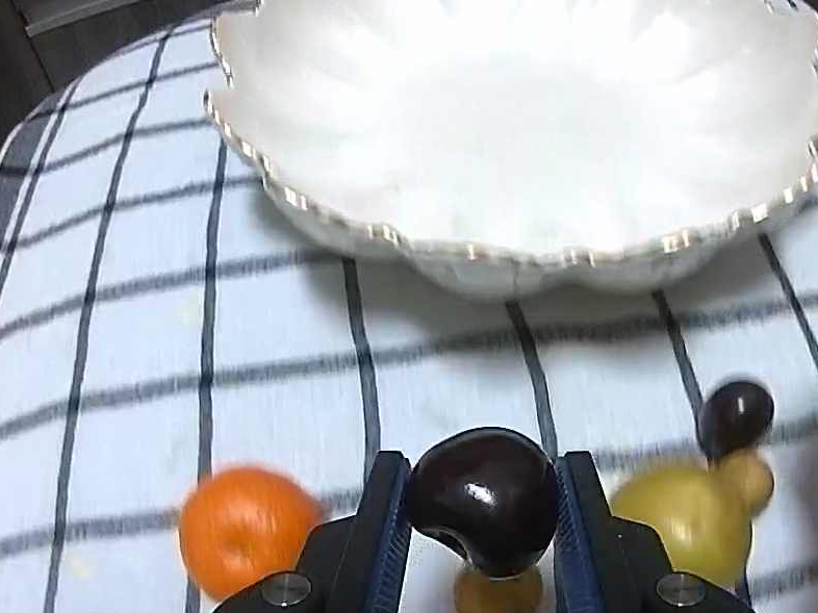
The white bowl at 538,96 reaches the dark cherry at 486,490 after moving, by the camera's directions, 28mm to the left, 140mm down and 204mm back.
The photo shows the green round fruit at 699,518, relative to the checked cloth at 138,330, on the right.
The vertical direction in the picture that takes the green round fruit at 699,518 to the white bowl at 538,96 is up.
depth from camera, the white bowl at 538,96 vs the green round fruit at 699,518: farther
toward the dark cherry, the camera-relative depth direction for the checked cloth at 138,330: closer
